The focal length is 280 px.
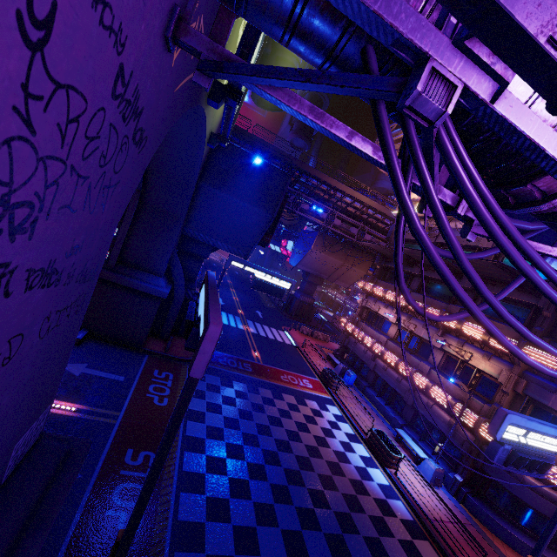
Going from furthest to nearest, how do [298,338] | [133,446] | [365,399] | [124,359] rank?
[298,338] > [365,399] > [124,359] > [133,446]

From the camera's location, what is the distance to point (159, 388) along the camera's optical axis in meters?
14.6

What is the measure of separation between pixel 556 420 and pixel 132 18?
21.3m

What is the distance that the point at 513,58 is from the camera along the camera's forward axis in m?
1.74

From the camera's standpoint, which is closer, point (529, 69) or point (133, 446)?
point (529, 69)

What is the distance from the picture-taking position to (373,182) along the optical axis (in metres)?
71.4

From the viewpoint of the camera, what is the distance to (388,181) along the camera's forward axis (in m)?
70.2

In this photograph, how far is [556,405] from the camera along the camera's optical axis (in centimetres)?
1357

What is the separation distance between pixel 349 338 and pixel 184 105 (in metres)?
27.7

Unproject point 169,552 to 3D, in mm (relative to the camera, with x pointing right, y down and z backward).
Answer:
(-3107, 7786, -7922)

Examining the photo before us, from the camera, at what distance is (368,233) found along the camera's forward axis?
3862cm

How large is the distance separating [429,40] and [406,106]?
45 centimetres

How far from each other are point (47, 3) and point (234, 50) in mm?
10510

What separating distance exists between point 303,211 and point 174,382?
1034 inches

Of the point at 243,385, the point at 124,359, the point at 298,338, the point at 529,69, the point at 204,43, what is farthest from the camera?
the point at 298,338

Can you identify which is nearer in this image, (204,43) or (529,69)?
(529,69)

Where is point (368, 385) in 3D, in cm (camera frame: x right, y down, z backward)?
(815, 965, -2520)

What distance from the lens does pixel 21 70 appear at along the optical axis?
1.52 m

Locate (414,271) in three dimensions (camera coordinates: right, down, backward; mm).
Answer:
(11967, -573, -24469)

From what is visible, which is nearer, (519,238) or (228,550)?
(519,238)

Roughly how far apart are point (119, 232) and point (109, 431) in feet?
33.4

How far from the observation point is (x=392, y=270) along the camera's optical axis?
28266 millimetres

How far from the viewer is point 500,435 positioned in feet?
25.8
